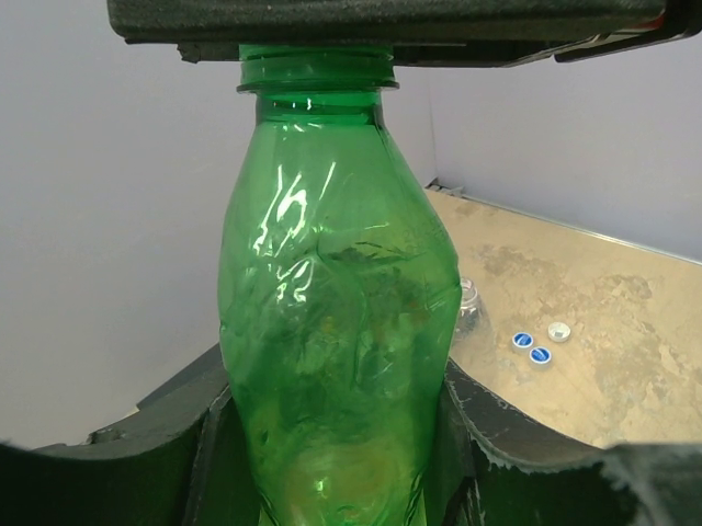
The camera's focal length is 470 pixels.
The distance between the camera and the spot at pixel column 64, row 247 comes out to 62cm.
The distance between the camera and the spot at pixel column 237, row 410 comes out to 9cm.
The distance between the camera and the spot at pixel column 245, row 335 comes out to 10cm.
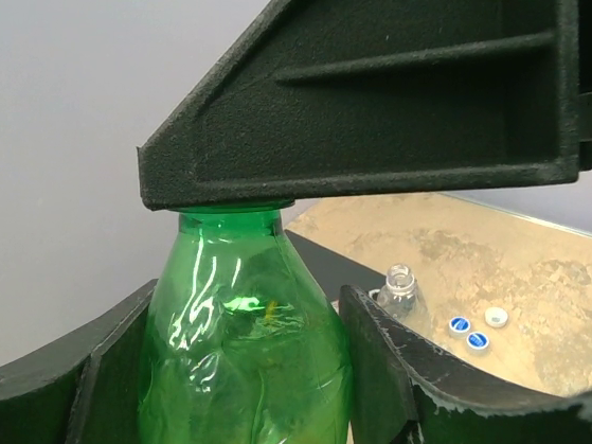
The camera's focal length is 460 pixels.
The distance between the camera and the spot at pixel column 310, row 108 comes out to 9cm.
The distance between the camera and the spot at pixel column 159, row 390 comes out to 10cm.
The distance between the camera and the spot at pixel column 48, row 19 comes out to 54cm.
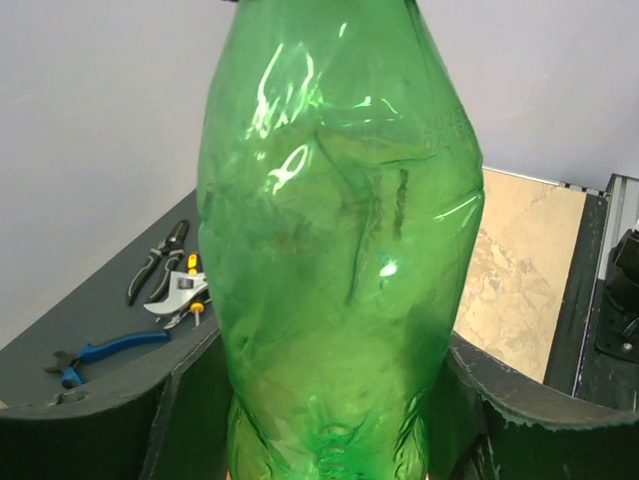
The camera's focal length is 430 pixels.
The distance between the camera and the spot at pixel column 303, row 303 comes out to 8cm.
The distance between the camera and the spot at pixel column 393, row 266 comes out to 8cm.
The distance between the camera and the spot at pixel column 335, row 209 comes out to 8cm.
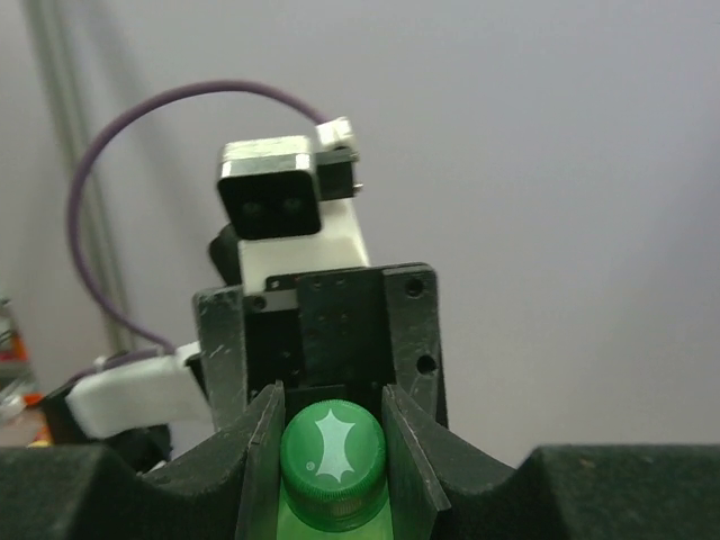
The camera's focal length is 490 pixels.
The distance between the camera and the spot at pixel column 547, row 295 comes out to 67cm.
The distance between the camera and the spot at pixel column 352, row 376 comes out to 22cm.
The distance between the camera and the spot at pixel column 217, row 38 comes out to 59cm.
